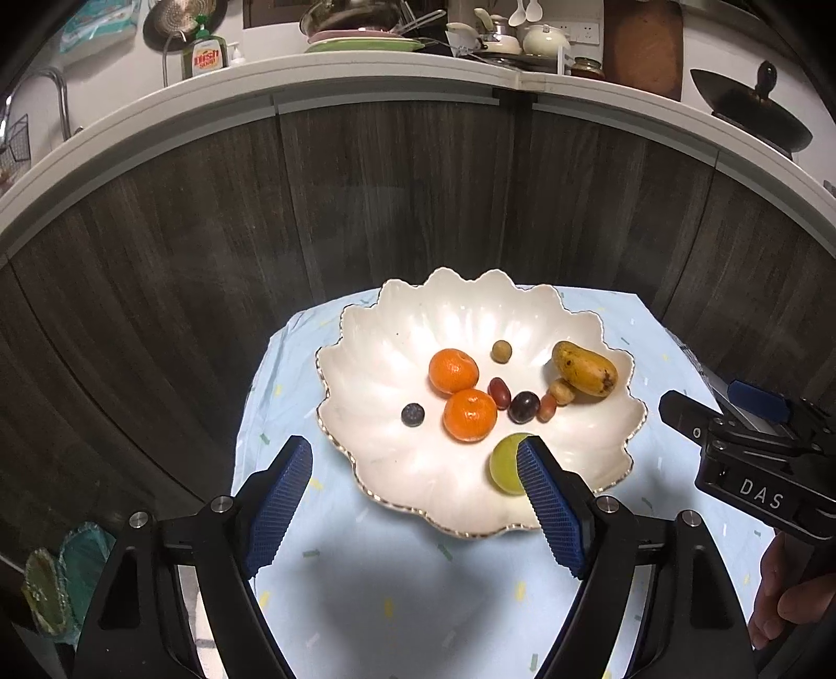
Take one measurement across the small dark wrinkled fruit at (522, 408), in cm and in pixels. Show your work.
Real size ≈ 3.1 cm
Edge pixels: (514, 422), (533, 393)
Size in the image = √((533 - 514)² + (422 - 393)²) = 35 px
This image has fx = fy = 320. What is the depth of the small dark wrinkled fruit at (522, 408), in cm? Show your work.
Depth = focal length · real size / size in the image = 320 · 3.1 / 35 = 28.3 cm
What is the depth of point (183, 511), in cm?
51.2
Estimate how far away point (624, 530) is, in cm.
5.9
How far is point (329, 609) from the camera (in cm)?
17.1
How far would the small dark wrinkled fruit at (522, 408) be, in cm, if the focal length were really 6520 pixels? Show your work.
Depth = focal length · real size / size in the image = 6520 · 3.1 / 35 = 577.5 cm
